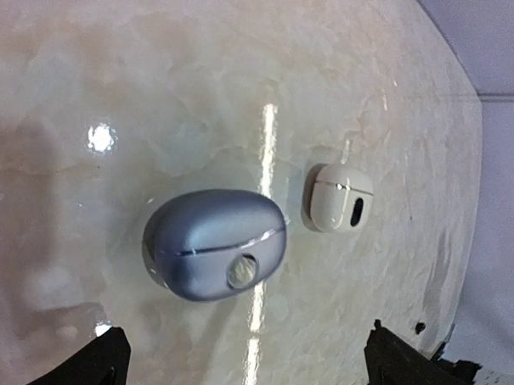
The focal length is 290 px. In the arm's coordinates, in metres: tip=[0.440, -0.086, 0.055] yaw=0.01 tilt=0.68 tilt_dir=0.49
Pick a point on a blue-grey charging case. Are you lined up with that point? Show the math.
Blue-grey charging case: at (209, 232)
Where the gripper would land if it went straight down: (182, 293)
Gap right in the picture ≈ 0.001 m
Gap up in the picture ≈ 0.038 m
Picture right, in the arm's axes = (cos(yaw), sin(yaw)) = (cos(0.01), sin(0.01)) = (1.000, 0.010)
Picture up, in the arm's axes = (-sin(yaw), cos(yaw)) = (-0.010, 1.000)
Move = gap right · picture right + gap up · picture up = 0.001 · (1.000, 0.010) + 0.038 · (-0.010, 1.000) = (0.001, 0.038) m
Target = tip + move = (0.440, -0.086) + (0.001, 0.038) = (0.441, -0.048) m
Length of the move = √(0.001² + 0.038²) = 0.038 m
Lined up (within 0.02 m)? 0.038 ≥ 0.02, so no
